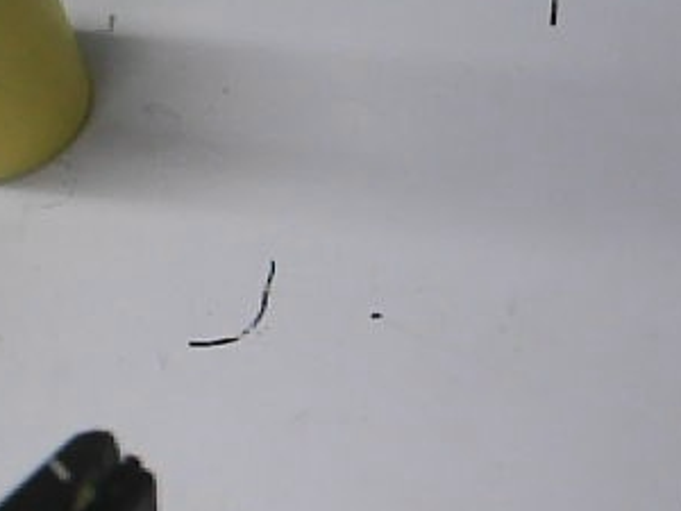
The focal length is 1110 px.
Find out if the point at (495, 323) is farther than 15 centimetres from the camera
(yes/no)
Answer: yes
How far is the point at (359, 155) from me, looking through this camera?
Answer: It's about 36.7 centimetres away.
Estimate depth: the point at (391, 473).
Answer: It's roughly 32.2 centimetres from the lens.
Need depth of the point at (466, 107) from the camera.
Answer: Its depth is about 37.4 centimetres.
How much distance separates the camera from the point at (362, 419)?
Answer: Maybe 32.8 centimetres.
